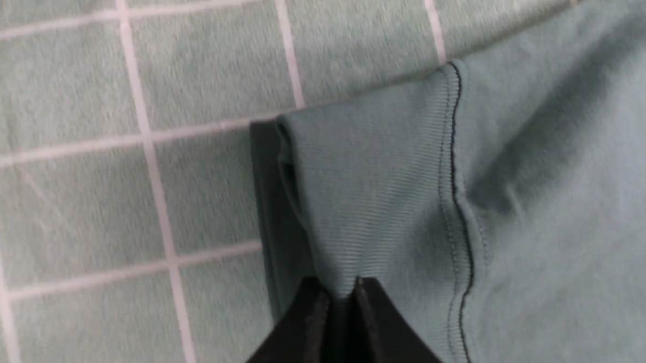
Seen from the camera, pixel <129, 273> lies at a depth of 14.5 cm.
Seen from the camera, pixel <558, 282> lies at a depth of 13.9 cm.
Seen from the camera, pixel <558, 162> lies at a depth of 13.8 cm.
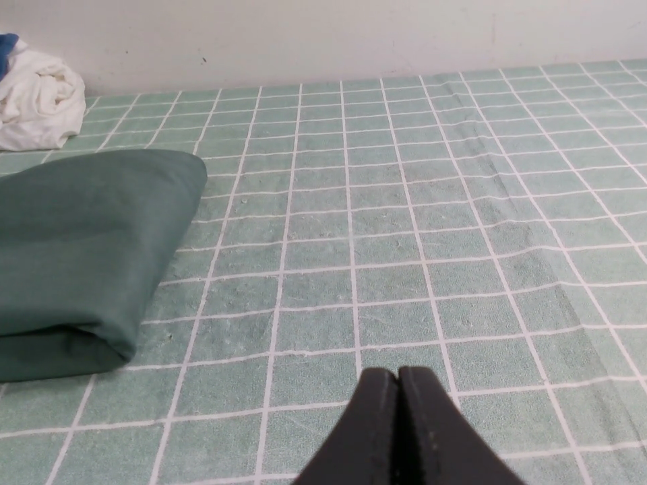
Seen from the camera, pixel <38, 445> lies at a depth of 30.7 cm.
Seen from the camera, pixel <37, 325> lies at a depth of 33.1 cm.
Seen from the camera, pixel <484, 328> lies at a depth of 34.3 cm.
